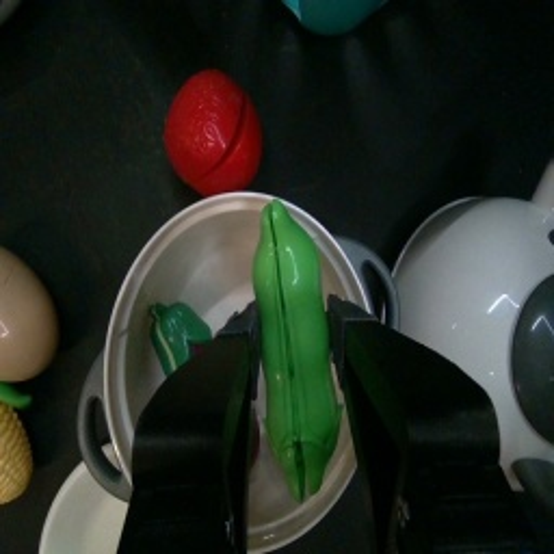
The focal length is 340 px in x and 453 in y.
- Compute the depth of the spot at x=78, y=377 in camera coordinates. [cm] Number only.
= 23.7
